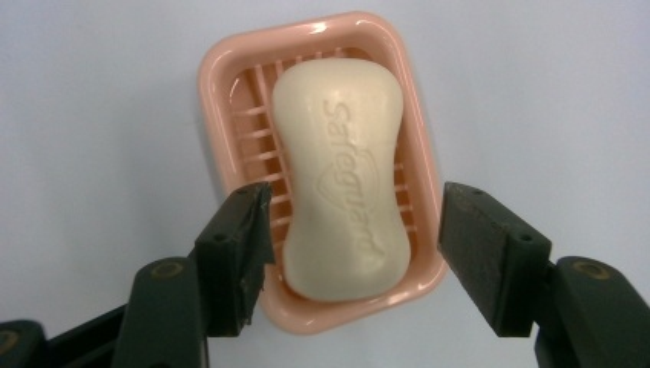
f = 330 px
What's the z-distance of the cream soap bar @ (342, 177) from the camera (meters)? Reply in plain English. In camera coordinates, the cream soap bar @ (342, 177) has a depth of 0.123m.
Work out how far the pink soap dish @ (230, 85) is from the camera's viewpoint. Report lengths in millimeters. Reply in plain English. The camera sees the pink soap dish @ (230, 85) at a depth of 139mm.
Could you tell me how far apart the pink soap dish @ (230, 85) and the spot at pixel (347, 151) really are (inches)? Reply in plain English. The estimated distance from the spot at pixel (347, 151) to the pink soap dish @ (230, 85) is 2.3in.
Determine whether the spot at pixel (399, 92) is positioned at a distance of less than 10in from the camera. yes
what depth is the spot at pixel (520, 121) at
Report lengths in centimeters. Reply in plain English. The estimated depth of the spot at pixel (520, 121) from the camera is 18.3cm.
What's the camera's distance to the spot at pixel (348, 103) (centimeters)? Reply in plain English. The spot at pixel (348, 103) appears at a camera distance of 12.2cm.
